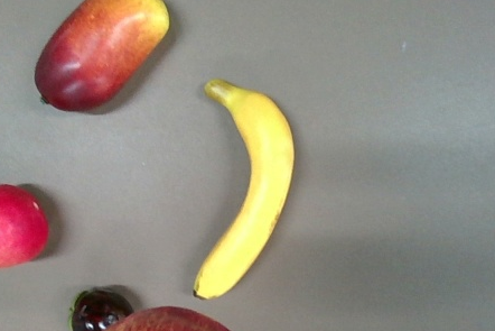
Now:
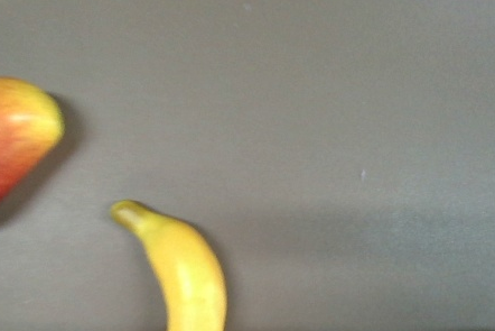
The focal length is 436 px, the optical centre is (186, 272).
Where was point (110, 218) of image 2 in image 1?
[204, 94]
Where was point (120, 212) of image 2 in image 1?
[212, 88]
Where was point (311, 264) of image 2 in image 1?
[359, 123]
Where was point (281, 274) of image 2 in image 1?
[335, 132]
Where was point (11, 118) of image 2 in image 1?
[137, 15]
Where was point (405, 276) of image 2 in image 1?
[436, 129]
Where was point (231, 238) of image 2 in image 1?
[296, 106]
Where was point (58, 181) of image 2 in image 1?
[162, 68]
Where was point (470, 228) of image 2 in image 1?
[493, 85]
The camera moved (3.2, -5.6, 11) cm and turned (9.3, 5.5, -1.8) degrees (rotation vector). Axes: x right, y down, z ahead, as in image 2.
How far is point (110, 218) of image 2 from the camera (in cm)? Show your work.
In image 1: (204, 94)
Lens distortion: small
Corrected for the turn = (204, 94) rotated by (-9.3, -5.5, 1.8) degrees = (166, 172)
Shift in x = 166 - 110 = 56 px
Pixels from centre = 166 - 186 = -20 px
Depth = (focal length × move right - pixels from centre × move ahead) / shift = (436 × 3.2 - (-20) × 11) / 56 = (1395.2 - (-220)) / 56 = 1615.2 / 56 = 28.8 cm
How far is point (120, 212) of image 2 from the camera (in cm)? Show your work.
In image 1: (212, 88)
Lens distortion: small
Corrected for the turn = (212, 88) rotated by (-9.3, -5.5, 1.8) degrees = (174, 167)
Shift in x = 174 - 120 = 54 px
Pixels from centre = 174 - 186 = -12 px
Depth = (focal length × move right - pixels from centre × move ahead) / shift = (436 × 3.2 - (-12) × 11) / 54 = (1395.2 - (-132)) / 54 = 1527.2 / 54 = 28.3 cm
